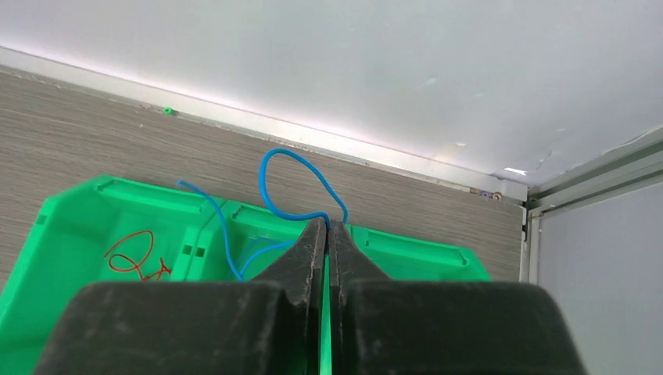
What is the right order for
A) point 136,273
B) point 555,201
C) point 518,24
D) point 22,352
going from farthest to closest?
point 555,201
point 136,273
point 22,352
point 518,24

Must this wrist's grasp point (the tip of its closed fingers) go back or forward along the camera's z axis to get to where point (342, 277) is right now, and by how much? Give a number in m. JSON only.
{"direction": "back", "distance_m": 0.067}

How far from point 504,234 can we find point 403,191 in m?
0.124

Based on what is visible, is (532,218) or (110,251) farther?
(532,218)

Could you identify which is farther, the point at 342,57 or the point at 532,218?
the point at 532,218

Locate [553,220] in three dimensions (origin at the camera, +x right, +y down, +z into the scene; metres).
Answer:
(0.259, 0.038, 0.396)

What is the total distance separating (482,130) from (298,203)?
19.9 centimetres

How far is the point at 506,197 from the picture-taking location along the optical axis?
15.89 inches

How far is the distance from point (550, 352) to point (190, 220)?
324 mm

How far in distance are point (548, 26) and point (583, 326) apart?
28.2cm

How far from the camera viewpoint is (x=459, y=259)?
0.314m

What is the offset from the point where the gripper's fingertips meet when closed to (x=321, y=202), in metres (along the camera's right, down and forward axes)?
(-0.009, -0.002, 0.213)

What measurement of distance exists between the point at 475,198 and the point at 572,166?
0.330 ft

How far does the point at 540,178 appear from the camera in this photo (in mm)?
389

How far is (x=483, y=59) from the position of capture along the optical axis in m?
0.248

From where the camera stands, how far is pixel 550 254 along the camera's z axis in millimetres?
386

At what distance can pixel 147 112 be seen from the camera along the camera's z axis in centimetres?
37.2

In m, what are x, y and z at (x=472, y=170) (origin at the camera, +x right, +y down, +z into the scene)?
(0.167, -0.022, 0.405)

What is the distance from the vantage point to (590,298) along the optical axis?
0.323 m

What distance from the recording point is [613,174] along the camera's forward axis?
1.028 ft

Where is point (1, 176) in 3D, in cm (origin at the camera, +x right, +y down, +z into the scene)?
(-33.2, -1.3, 33.5)

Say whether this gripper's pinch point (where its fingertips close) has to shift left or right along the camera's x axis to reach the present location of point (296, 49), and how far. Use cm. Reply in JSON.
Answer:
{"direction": "left", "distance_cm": 2.8}

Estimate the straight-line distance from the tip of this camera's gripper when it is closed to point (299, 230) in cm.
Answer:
15.8

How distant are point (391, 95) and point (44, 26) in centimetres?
35.0

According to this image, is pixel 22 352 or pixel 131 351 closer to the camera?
pixel 131 351

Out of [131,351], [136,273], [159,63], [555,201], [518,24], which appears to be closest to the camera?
[131,351]

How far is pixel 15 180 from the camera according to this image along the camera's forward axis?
33.5cm
